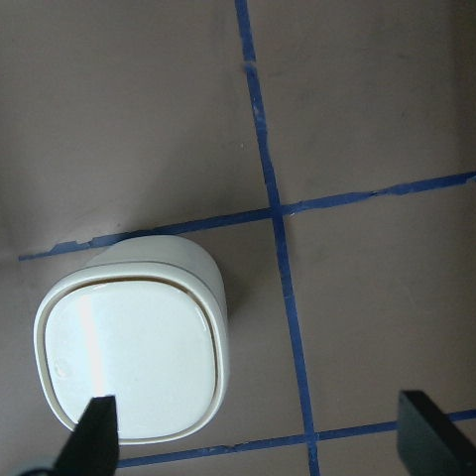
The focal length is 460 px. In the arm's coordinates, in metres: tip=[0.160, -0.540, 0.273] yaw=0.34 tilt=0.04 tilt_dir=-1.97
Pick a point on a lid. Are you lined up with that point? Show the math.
Lid: pixel (133, 341)
Spot straight below the gripper: (242, 256)
Error right in the picture ≈ -0.075 m
Error up in the picture ≈ -0.031 m
Picture right, in the arm's axes = (cos(yaw), sin(yaw)) = (cos(0.34), sin(0.34)) = (0.943, 0.333)
Picture up, in the arm's axes = (-sin(yaw), cos(yaw)) = (-0.333, 0.943)
Move = error right × picture right + error up × picture up = -0.075 × (0.943, 0.333) + (-0.031) × (-0.333, 0.943) = (-0.060, -0.054) m
Goal = tip + move = (0.160, -0.540) + (-0.060, -0.054) = (0.100, -0.594) m
Distance to move = √((-0.060)² + (-0.054)²) = 0.081 m
Lined up (within 0.02 m)? 0.081 ≥ 0.02, so no
